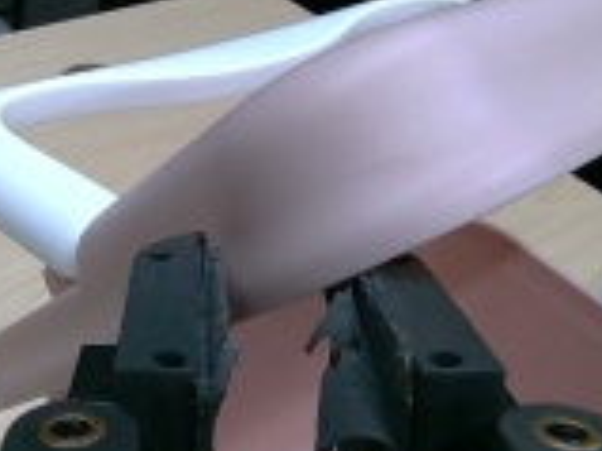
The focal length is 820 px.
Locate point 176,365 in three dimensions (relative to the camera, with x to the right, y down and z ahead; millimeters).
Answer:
(-12, 14, 79)

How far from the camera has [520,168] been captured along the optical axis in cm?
10.2

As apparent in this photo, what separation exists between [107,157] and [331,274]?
438mm

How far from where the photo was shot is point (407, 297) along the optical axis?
9.5cm

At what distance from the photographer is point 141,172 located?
0.518 metres

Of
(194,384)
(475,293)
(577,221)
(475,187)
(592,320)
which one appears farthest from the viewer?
(577,221)

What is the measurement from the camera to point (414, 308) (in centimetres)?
9.2

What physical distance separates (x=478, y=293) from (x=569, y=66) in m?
0.232

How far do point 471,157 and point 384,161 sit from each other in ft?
0.033

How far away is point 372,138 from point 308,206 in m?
0.011

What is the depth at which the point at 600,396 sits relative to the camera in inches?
12.71

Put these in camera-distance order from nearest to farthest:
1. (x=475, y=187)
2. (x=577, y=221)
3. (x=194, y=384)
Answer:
(x=194, y=384) < (x=475, y=187) < (x=577, y=221)

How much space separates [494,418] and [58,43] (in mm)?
596

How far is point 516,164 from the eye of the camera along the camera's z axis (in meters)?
0.102

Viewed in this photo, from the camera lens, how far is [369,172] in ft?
0.320

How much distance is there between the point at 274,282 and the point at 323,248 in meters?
0.011

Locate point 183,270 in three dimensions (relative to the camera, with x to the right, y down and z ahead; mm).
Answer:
(-14, 6, 99)

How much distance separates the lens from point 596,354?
12.52 inches

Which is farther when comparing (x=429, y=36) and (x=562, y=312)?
(x=562, y=312)

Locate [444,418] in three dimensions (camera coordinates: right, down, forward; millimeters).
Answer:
(13, 18, 79)

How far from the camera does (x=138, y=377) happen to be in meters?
0.075

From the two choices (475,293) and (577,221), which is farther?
(577,221)

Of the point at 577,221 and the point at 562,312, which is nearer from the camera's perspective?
the point at 562,312
